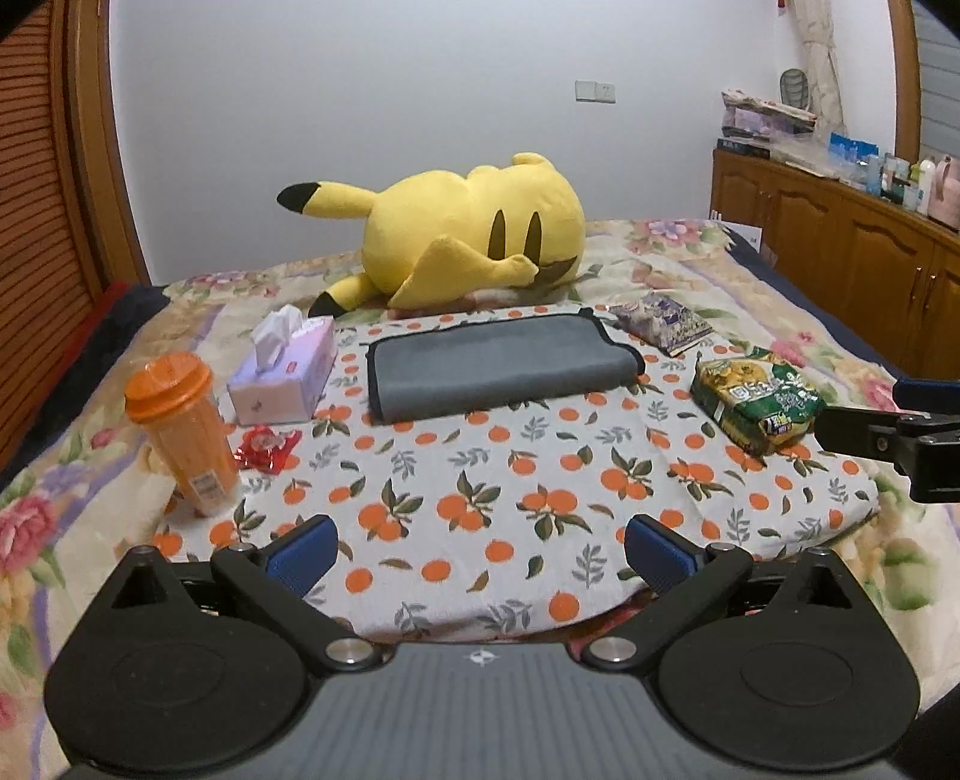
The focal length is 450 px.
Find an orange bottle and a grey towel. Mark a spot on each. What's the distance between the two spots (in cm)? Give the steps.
Orange bottle: at (180, 432), depth ≈ 28.2 cm
Grey towel: at (495, 366), depth ≈ 48.1 cm
Offset in the image plane ≈ 25.1 cm
Depth offset = 48.1 − 28.2 = 19.9 cm
Total distance = √(offset in the image plane² + depth offset²) = √(25.1² + 19.9²) = 32.0 cm
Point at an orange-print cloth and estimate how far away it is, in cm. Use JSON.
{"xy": [480, 480], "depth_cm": 37.0}
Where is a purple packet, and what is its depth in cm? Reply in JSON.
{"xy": [660, 321], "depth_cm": 54.5}
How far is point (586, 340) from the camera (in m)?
0.54
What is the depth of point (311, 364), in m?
0.45
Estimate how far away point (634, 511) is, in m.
0.33
